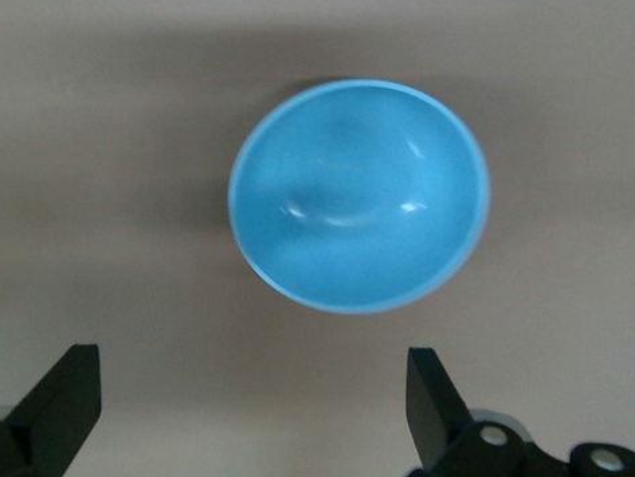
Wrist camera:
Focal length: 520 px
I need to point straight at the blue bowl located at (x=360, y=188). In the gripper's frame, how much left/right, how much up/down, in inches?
It's 2.1 inches to the right and 1.3 inches up.
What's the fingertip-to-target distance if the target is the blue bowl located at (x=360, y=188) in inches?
6.6 inches in a straight line.
